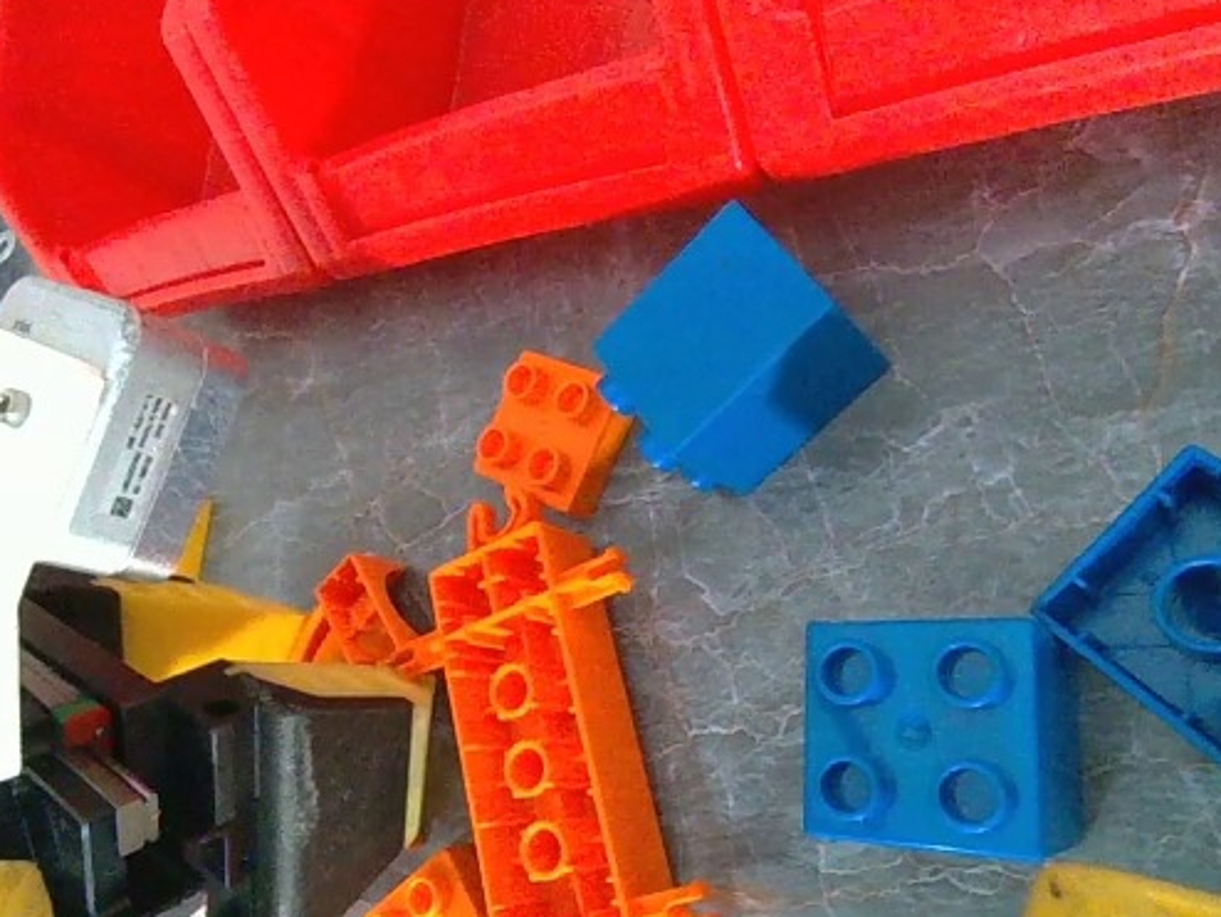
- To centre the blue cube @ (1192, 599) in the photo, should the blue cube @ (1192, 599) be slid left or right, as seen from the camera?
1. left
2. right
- 1.
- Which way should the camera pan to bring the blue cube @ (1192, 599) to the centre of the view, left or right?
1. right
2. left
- 1.
